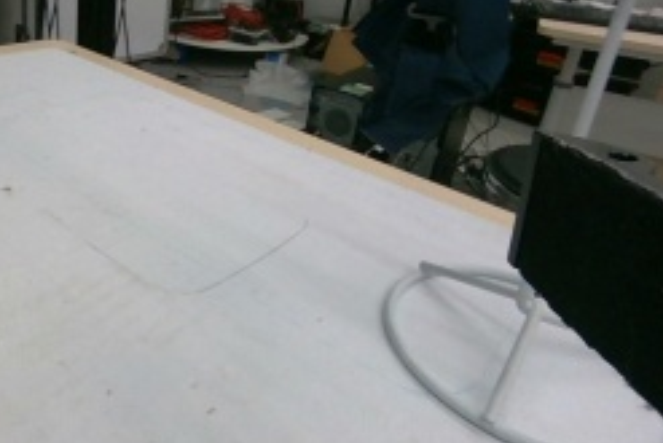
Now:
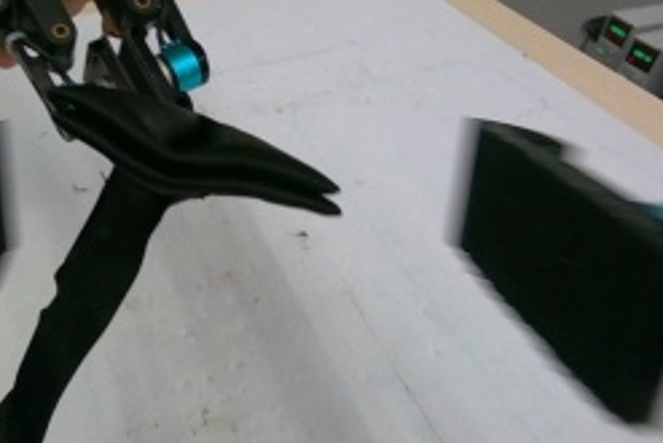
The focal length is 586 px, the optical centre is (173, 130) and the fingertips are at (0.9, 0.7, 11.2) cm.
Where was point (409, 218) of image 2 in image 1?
[85, 170]
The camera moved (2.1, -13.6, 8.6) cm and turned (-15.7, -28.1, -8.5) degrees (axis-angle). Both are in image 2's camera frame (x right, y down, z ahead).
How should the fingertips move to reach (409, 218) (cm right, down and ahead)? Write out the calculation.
In image 1: (85, 170)
Lens distortion: small
With the camera's turn undone = (85, 170) rotated by (15.7, 28.1, 8.5) degrees = (391, 11)
Shift in y = 11 − 218 = -207 px
Pixels from centre = 11 − 130 = -119 px
Depth = (focal length × move down − pixels from centre × move ahead) ÷ shift = (586 × (-13.6) − (-119) × 8.6) ÷ (-207) = (-7969.6 − (-1023.4)) ÷ (-207) = -6946.2 ÷ (-207) = 33.6 cm
Right of the camera = (x − centre x) × depth ÷ focal length = (409 − 173) × 33.6 ÷ 586 = 13.5 cm
Down from the camera = (y − centre y) × depth ÷ focal length = (218 − 130) × 33.6 ÷ 586 = 5.0 cm
From the fingertips = (right, down, depth) − fingertips = (13.5, 5.0, 33.6) − (0.9, 0.7, 11.2) = (12.6, 4.3, 22.4) cm
Between the fingers? no
